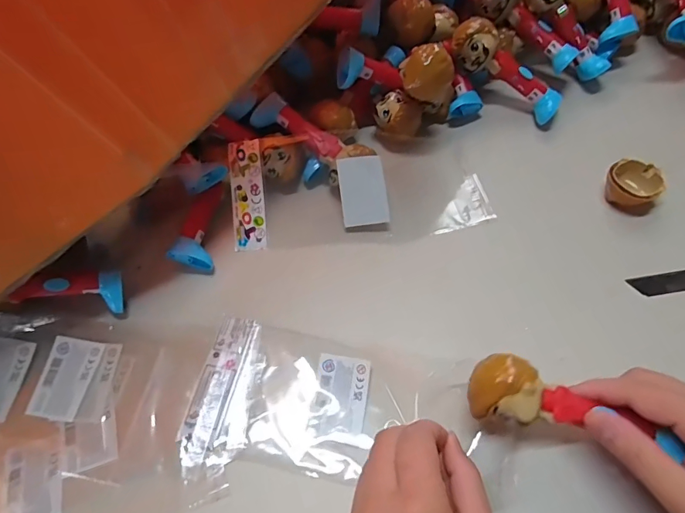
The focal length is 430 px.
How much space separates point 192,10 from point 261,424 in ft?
0.90

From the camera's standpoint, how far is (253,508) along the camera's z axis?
28.8 cm

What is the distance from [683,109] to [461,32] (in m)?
0.24

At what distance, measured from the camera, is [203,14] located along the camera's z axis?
0.848ft

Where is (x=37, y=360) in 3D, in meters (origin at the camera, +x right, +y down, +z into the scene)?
(-0.239, 0.081, 0.338)

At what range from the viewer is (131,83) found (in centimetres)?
25.3

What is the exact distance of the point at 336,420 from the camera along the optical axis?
310 mm

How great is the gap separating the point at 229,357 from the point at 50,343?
0.14m

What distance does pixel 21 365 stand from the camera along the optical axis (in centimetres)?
33.5

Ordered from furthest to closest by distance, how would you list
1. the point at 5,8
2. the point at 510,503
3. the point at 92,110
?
the point at 510,503 → the point at 92,110 → the point at 5,8

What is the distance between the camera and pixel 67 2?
212mm

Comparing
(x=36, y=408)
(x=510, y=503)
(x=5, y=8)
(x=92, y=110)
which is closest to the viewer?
(x=5, y=8)

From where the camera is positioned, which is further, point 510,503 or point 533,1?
point 533,1

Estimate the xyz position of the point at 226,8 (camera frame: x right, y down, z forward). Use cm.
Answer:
(-7.1, -15.3, 26.6)

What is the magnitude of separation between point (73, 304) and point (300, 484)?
24.6 cm

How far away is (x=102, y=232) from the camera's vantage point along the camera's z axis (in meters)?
0.36

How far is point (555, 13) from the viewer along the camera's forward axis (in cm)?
43.8

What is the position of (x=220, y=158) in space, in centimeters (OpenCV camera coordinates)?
(-11.0, -8.8, 39.0)

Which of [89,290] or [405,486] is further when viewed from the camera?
[89,290]

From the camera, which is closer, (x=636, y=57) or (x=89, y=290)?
(x=89, y=290)

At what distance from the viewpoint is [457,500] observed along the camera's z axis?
243 millimetres

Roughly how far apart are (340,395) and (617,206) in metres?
0.29

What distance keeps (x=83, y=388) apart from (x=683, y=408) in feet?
1.30
